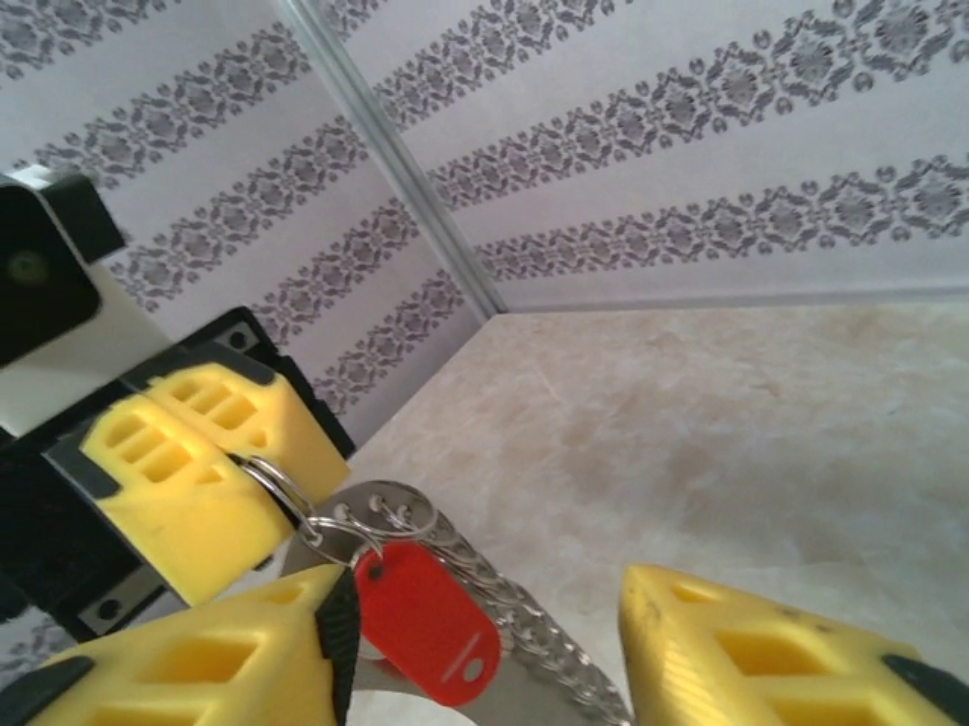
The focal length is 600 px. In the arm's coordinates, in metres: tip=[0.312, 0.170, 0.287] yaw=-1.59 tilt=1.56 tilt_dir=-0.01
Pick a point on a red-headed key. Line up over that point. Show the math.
Red-headed key: pixel (423, 622)
Spot straight below the gripper: below the image
Offset right in the image ≈ -0.033 m
Offset up in the image ≈ 0.028 m
Image right, in the arm's axes = (cos(yaw), sin(yaw)) = (cos(-1.59), sin(-1.59)) = (-0.019, -1.000)
Image up, in the arm's axes = (-sin(yaw), cos(yaw)) = (1.000, -0.019)
Move = offset right × image right + offset up × image up = -0.033 × (-0.019, -1.000) + 0.028 × (1.000, -0.019) = (0.029, 0.032) m
Goal = tip + move = (0.312, 0.170) + (0.029, 0.032) = (0.341, 0.202) m
Distance to move = √(0.029² + 0.032²) = 0.043 m
Lined up before the move (within 0.02 m)? 0.043 ≥ 0.02, so no
